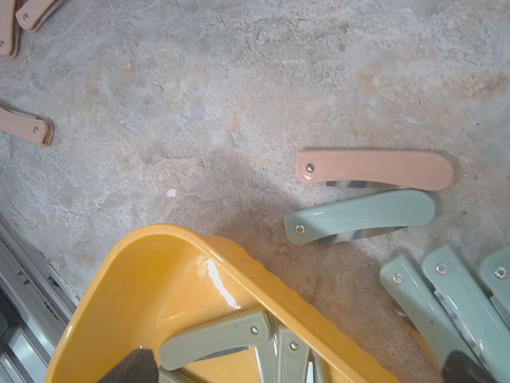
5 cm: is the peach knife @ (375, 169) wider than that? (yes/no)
no

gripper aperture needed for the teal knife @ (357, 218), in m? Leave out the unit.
0.025

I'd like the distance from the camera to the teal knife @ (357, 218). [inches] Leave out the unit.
7.8

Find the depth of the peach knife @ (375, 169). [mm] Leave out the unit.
196

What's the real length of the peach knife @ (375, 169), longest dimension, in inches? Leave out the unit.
4.0

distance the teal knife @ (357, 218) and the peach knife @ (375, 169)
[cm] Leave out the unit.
3.2

